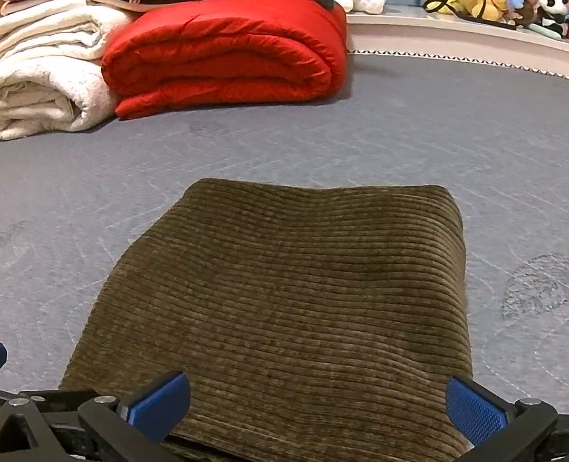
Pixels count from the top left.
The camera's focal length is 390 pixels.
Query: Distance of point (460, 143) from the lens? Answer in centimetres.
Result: Point (460, 143) sits about 63.9 centimetres away.
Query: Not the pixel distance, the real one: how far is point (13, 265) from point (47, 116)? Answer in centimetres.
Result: Roughly 68.8 centimetres in a straight line.
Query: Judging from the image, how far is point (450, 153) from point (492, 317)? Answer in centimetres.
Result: Approximately 36.3 centimetres.
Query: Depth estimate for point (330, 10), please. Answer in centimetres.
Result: About 91.7 centimetres from the camera.
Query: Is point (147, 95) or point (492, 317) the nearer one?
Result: Point (492, 317) is closer to the camera.
